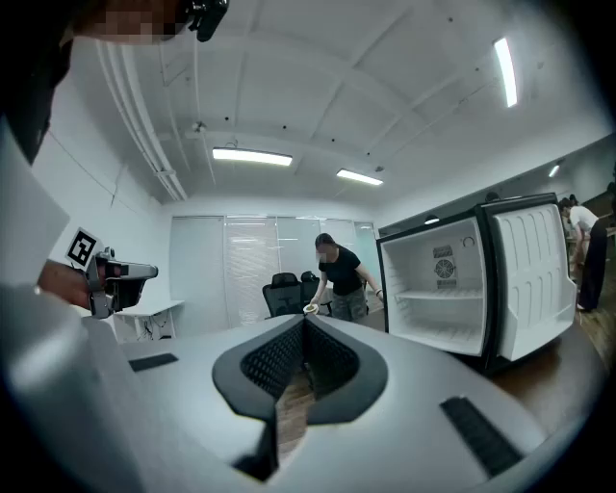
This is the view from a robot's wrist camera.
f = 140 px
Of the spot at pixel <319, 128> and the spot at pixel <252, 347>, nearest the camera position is the spot at pixel <252, 347>.
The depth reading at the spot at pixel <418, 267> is sixty-three centimetres.
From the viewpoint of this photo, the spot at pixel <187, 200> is two hundred sixty-four centimetres away.
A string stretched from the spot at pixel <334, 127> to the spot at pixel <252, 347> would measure three hundred forty-three centimetres.
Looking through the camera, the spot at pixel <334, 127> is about two hundred forty-two centimetres away.
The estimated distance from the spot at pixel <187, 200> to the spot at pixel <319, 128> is three hundred twenty-two centimetres.
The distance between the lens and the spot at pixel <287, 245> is three hundred thirty-one centimetres.
